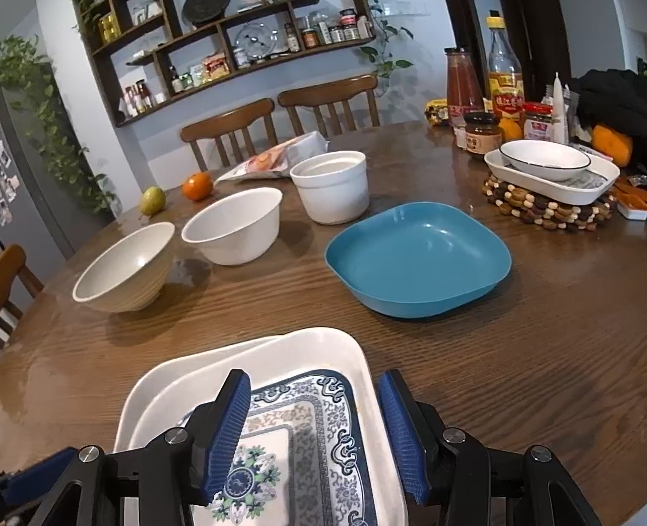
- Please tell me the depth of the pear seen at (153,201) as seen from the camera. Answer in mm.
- It's roughly 568 mm from the lens.
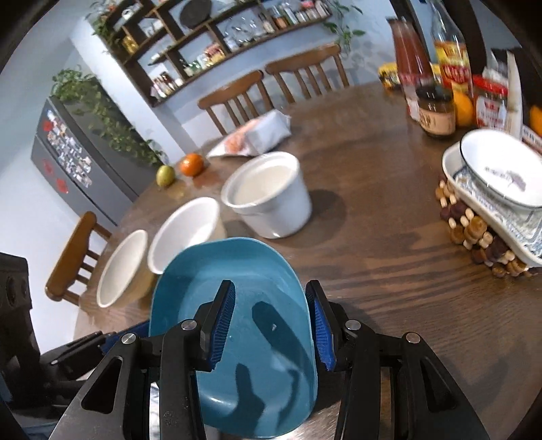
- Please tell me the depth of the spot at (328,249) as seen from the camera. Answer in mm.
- It's roughly 185 mm from the lens.
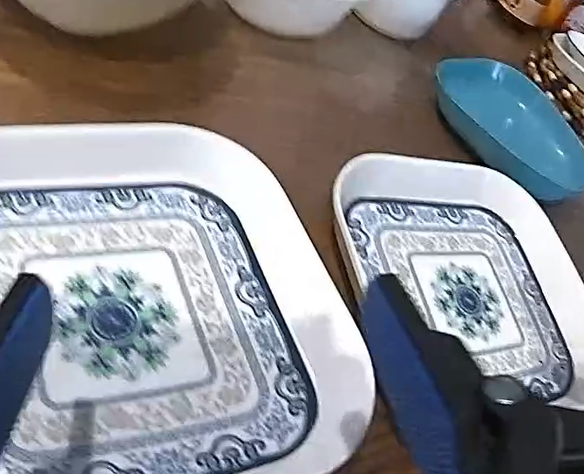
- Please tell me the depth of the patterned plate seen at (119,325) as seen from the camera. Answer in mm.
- It's roughly 169 mm from the lens.
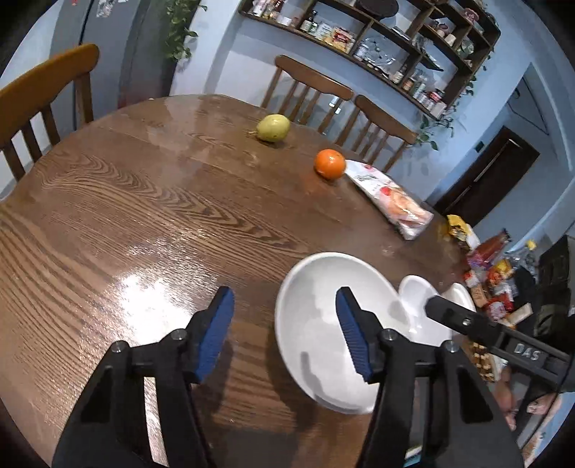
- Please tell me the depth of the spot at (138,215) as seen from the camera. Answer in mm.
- It's roughly 189 mm from the lens.
